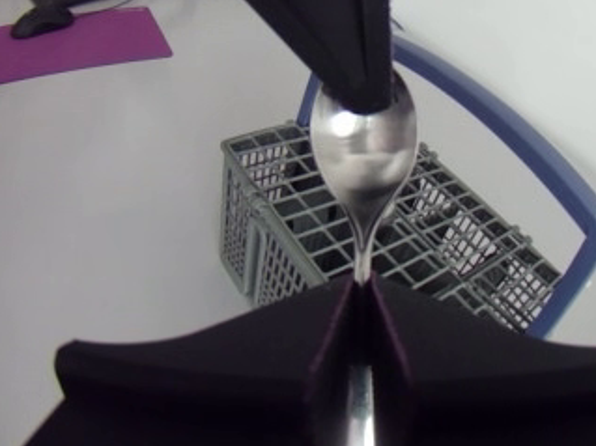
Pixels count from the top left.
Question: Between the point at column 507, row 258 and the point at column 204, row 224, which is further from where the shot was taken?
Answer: The point at column 204, row 224

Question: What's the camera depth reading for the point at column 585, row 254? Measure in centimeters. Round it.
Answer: Roughly 15 centimeters

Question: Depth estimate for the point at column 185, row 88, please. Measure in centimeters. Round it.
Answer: Roughly 55 centimeters

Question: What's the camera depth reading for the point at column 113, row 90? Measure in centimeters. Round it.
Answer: Roughly 51 centimeters

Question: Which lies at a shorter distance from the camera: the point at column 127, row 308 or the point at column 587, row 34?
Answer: The point at column 127, row 308

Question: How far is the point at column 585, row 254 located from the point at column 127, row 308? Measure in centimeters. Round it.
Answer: Roughly 31 centimeters

